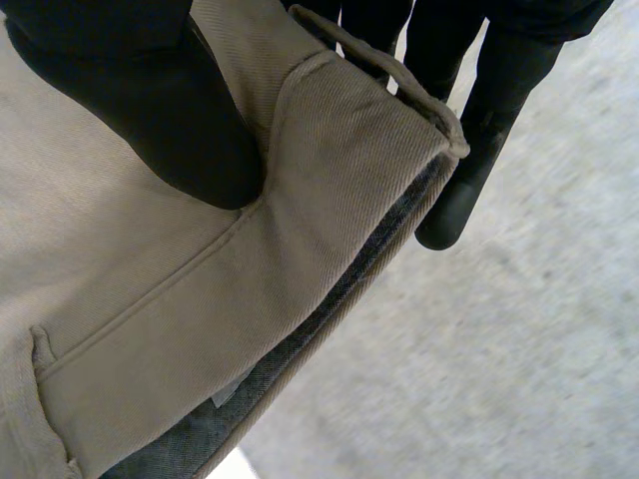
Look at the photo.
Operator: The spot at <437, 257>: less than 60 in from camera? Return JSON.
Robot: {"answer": true}
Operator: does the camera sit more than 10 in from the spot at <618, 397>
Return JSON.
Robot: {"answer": true}
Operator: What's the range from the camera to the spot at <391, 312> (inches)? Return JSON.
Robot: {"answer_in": 26.2}
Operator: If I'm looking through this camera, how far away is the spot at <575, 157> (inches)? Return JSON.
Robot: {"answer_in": 23.6}
